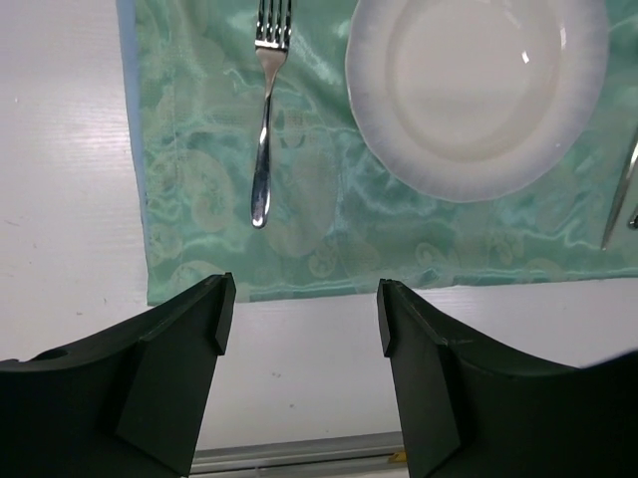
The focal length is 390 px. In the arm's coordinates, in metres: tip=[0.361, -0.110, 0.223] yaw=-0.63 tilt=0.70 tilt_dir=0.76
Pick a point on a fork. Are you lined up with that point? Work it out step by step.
Fork: pixel (273, 20)
Spot straight below the gripper: (278, 216)
Offset right in the picture ≈ -0.003 m
Offset up in the picture ≈ 0.155 m
Picture right, in the arm's axes = (cos(yaw), sin(yaw)) = (cos(-0.63), sin(-0.63)) = (0.808, -0.589)
Picture up, in the arm's axes = (-sin(yaw), cos(yaw)) = (0.589, 0.808)
Move = offset right × picture right + offset up × picture up = -0.003 × (0.808, -0.589) + 0.155 × (0.589, 0.808) = (0.089, 0.127) m
Target = tip + move = (0.361, -0.110) + (0.089, 0.127) = (0.450, 0.017) m
Distance to move = √(0.089² + 0.127²) = 0.155 m
Lined up (within 0.02 m)? 0.155 ≥ 0.02, so no
